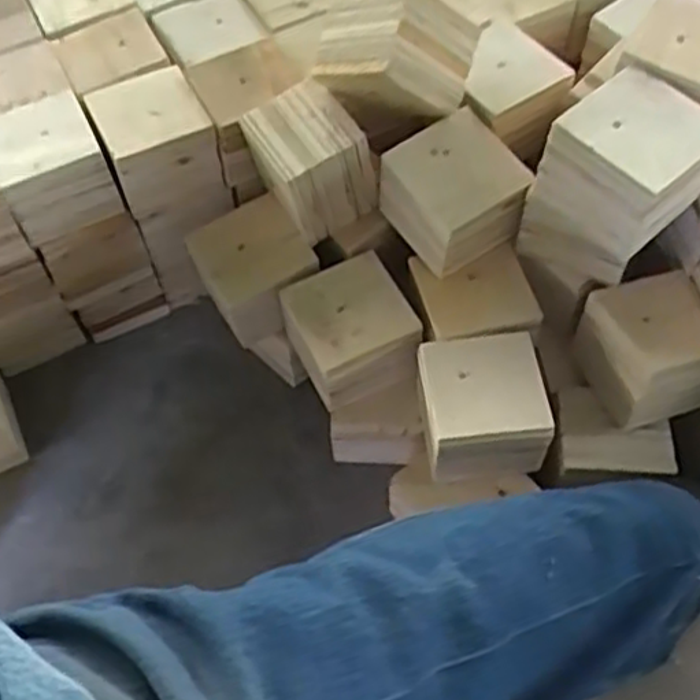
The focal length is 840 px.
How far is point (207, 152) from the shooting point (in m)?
0.845

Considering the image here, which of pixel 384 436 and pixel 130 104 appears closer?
pixel 384 436

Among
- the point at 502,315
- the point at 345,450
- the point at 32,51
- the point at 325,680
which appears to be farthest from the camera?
the point at 32,51

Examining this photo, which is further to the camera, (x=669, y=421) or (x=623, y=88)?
(x=669, y=421)

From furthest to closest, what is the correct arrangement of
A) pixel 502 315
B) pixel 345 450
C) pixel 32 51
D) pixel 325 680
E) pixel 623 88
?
pixel 32 51 > pixel 345 450 > pixel 502 315 > pixel 623 88 > pixel 325 680

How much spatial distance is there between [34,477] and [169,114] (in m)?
0.392

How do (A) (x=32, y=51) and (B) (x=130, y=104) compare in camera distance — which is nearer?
(B) (x=130, y=104)

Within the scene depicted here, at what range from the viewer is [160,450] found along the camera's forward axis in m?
0.867

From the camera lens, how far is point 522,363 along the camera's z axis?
70.5 cm

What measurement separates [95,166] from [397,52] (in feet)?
0.992

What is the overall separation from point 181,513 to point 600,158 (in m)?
0.492

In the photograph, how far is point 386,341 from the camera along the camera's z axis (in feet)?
2.405

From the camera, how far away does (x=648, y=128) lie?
2.082 ft

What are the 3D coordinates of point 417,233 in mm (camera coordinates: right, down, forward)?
(61, -106, 769)

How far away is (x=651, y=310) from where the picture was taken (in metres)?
0.719

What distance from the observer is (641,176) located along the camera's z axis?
612 millimetres

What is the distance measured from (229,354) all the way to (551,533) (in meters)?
0.488

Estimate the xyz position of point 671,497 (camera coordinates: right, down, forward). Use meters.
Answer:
(0.243, 0.112, 0.639)

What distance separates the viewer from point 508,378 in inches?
27.62

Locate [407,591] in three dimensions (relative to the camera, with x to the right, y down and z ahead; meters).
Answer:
(0.032, 0.136, 0.477)

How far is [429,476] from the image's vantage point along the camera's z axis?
2.428 feet

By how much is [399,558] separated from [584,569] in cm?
14.3

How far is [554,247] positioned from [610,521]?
270 mm
